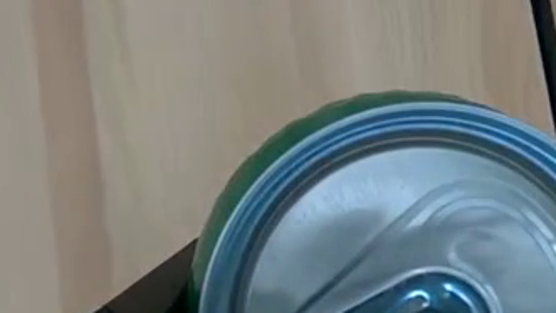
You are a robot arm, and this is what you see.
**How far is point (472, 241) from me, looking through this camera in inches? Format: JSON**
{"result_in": 2.6}

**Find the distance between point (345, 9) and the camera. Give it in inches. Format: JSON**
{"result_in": 9.5}

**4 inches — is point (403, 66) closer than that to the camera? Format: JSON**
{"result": false}

